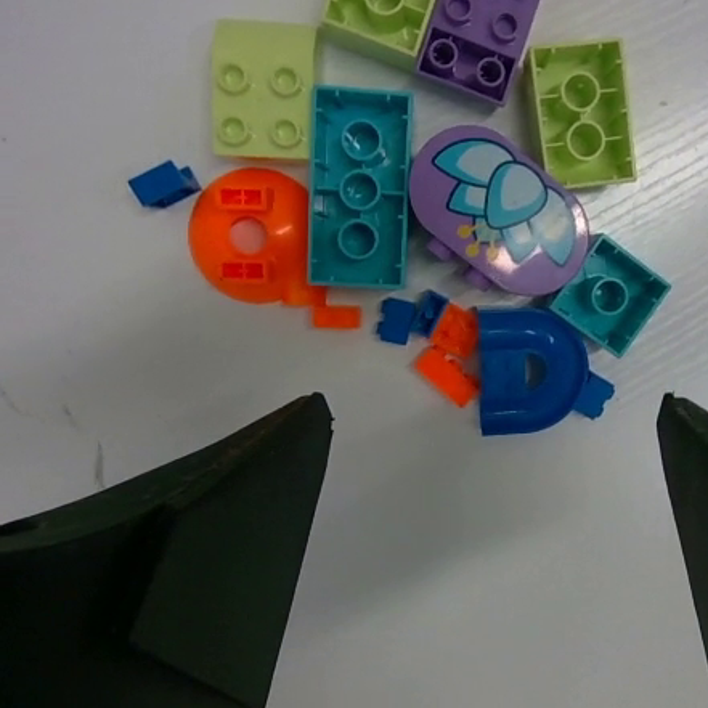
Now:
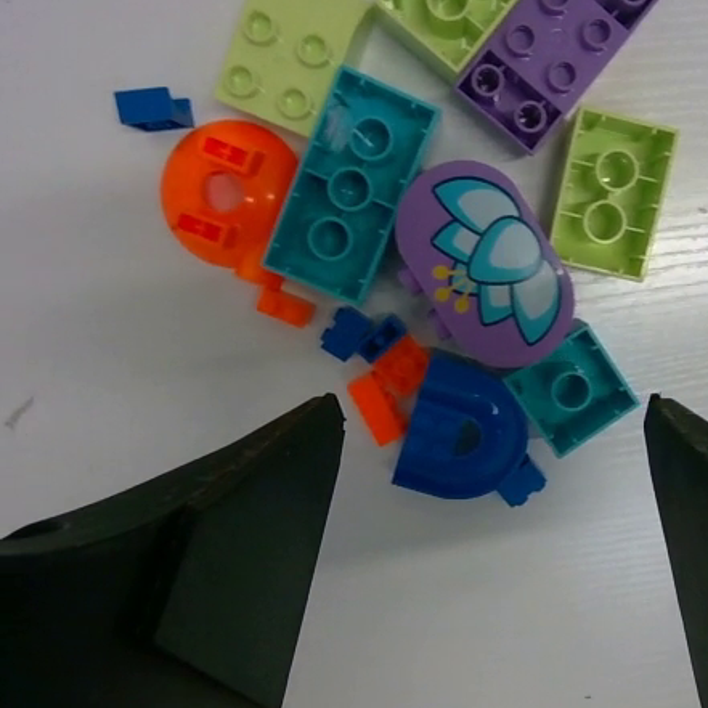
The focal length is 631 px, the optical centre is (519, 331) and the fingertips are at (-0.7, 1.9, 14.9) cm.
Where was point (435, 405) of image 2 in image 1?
[499, 351]
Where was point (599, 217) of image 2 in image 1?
[579, 139]
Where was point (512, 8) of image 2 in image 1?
out of view
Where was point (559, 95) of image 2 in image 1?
[508, 45]
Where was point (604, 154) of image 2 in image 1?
[564, 82]
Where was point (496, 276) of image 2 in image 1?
[513, 218]
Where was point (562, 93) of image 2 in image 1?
[510, 42]
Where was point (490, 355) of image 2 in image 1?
[531, 287]
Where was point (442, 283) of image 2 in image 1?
[469, 240]
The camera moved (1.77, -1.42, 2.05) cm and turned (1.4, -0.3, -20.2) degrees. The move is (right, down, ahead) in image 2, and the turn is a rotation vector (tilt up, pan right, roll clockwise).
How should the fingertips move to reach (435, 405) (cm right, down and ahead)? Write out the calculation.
Match in image 1: (499, 351)
Lens distortion: small
With the camera's turn undone = (499, 351) rotated by (-1.4, 0.3, 20.2) degrees = (494, 359)
Shift in x = 494 − 435 = 59 px
Pixels from centre = 494 − 519 = -25 px
Depth = (focal length × move right − pixels from centre × move ahead) ÷ shift = (631 × 1.77 − (-25) × 2.05) ÷ 59 = (1116.87 − (-51.25)) ÷ 59 = 1168.12 ÷ 59 = 19.8 cm
Right of the camera = (x − centre x) × depth ÷ focal length = (435 − 519) × 19.8 ÷ 631 = -2.6 cm
Down from the camera = (y − centre y) × depth ÷ focal length = (405 − 331) × 19.8 ÷ 631 = 2.3 cm
From the fingertips = (right, down, depth) − fingertips = (-2.6, 2.3, 19.8) − (-0.7, 1.9, 14.9) = (-1.9, 0.4, 4.9) cm
Is that point where the fingertips would close? no
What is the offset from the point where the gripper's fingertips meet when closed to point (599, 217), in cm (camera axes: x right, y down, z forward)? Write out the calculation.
Match in image 1: (579, 139)
Lens distortion: small
With the camera's turn undone = (579, 139) rotated by (-1.4, 0.3, 20.2) degrees = (641, 188)
Shift in x = 641 − 599 = 42 px
Pixels from centre = 641 − 519 = 122 px
Depth = (focal length × move right − pixels from centre × move ahead) ÷ shift = (631 × 1.77 − 122 × 2.05) ÷ 42 = (1116.87 − 250.1) ÷ 42 = 866.77 ÷ 42 = 20.6 cm
Right of the camera = (x − centre x) × depth ÷ focal length = (599 − 519) × 20.6 ÷ 631 = 2.6 cm
Down from the camera = (y − centre y) × depth ÷ focal length = (217 − 331) × 20.6 ÷ 631 = -3.7 cm
From the fingertips = (right, down, depth) − fingertips = (2.6, -3.7, 20.6) − (-0.7, 1.9, 14.9) = (3.3, -5.6, 5.7) cm
Is that point where the fingertips would close? no
